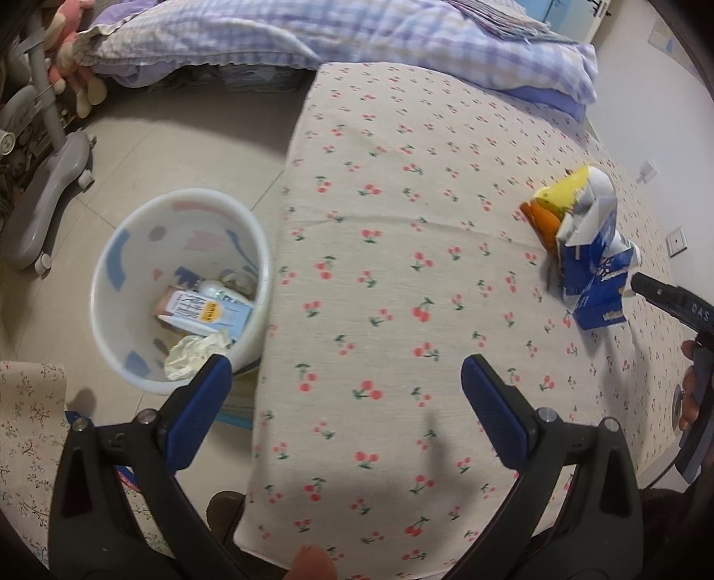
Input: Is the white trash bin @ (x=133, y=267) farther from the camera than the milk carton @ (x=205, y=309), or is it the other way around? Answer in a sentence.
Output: Out of the white trash bin @ (x=133, y=267) and the milk carton @ (x=205, y=309), the one further from the camera is the milk carton.
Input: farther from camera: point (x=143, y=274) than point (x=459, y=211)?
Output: yep
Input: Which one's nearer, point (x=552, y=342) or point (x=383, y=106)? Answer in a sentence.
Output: When point (x=552, y=342) and point (x=383, y=106) are compared by distance to the camera, the closer is point (x=552, y=342).
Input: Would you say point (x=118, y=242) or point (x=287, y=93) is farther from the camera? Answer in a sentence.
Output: Of point (x=118, y=242) and point (x=287, y=93), the one with the larger depth is point (x=287, y=93).
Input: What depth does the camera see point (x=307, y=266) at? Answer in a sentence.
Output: The camera is separated from point (x=307, y=266) by 7.8 inches.
